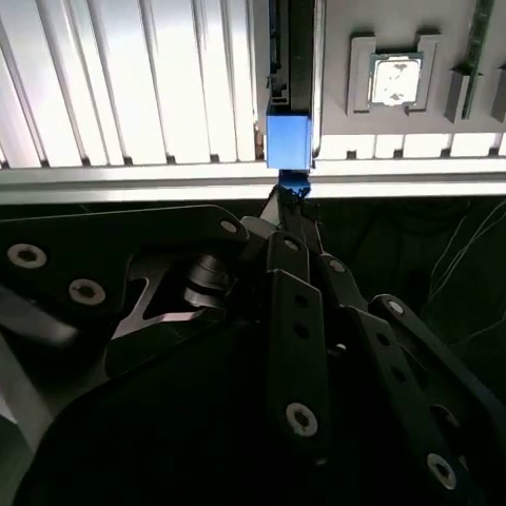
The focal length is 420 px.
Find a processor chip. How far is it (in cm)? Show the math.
Location: (395, 78)
Opposite edges: (395, 55), (395, 105)
Size in the image = 105 - 55 = 50 px
True size ≈ 3.5 cm
Distance from the camera = focal length · true size / size in the image = 420 · 3.5 / 50 = 29.4 cm
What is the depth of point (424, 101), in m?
0.317
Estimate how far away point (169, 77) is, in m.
0.334
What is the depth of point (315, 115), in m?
0.198
